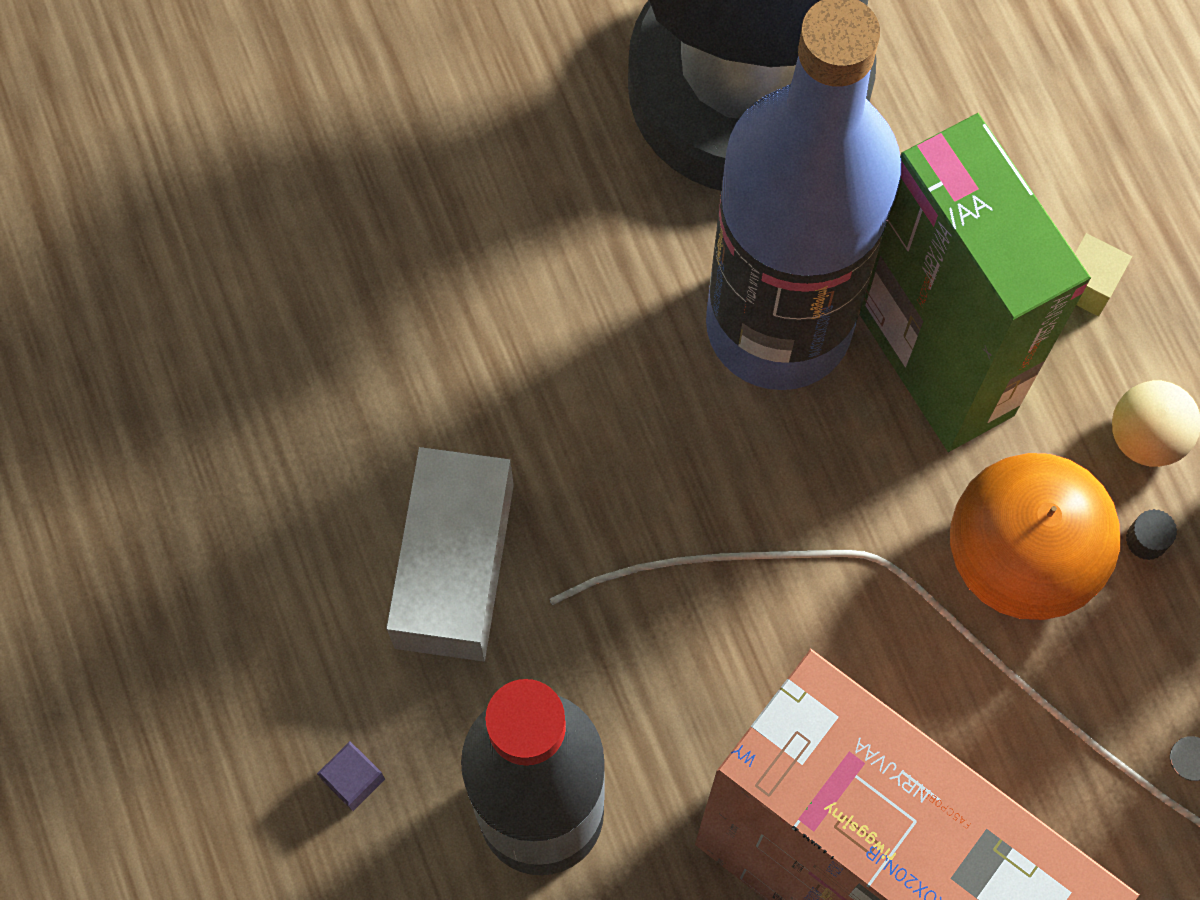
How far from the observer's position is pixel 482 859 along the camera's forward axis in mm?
1029

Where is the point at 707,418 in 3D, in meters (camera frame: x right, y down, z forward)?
(0.055, -0.016, 1.098)

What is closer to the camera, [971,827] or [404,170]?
[971,827]

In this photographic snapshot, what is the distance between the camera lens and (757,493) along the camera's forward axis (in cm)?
108.6

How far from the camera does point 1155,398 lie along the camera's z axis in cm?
105.8

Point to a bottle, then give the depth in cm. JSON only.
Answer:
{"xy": [803, 209], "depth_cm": 91.3}

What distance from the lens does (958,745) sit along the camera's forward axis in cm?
104.6

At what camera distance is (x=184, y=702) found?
1.053 meters

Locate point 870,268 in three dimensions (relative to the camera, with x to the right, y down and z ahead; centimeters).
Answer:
(12.5, -8.4, 99.9)

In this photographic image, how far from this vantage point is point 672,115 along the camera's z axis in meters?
1.113

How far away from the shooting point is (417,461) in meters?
1.047

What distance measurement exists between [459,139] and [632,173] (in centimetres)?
9.4

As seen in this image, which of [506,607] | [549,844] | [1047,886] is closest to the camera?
[1047,886]

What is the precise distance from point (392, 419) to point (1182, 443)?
0.393 meters

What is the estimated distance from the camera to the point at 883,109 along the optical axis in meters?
1.153

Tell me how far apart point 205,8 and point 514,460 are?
0.309m

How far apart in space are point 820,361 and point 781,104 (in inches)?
8.22

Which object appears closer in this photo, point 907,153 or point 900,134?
point 907,153
